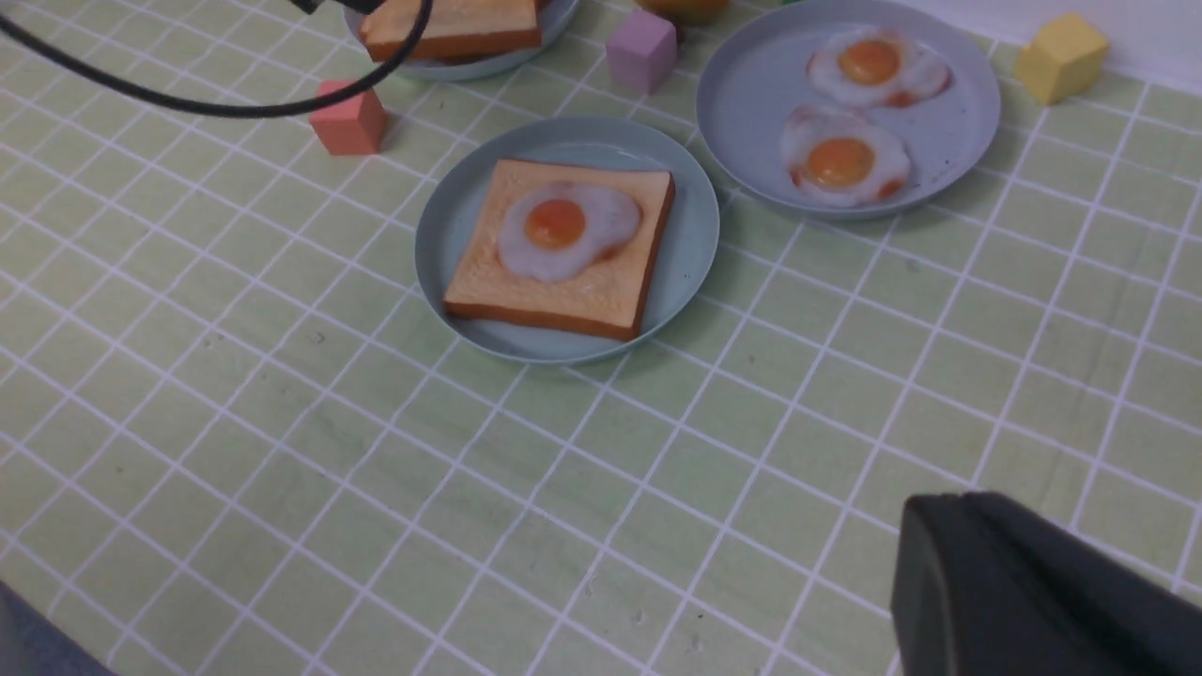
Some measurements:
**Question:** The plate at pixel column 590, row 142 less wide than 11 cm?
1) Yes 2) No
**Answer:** 2

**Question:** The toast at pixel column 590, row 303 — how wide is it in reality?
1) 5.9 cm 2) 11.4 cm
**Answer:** 2

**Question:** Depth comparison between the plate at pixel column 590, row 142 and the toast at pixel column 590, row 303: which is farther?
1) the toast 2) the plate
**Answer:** 2

